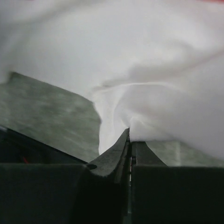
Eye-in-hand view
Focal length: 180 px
Distance, please: fingertips to the white cloth at (173, 70). No need to be exact.
7 centimeters.
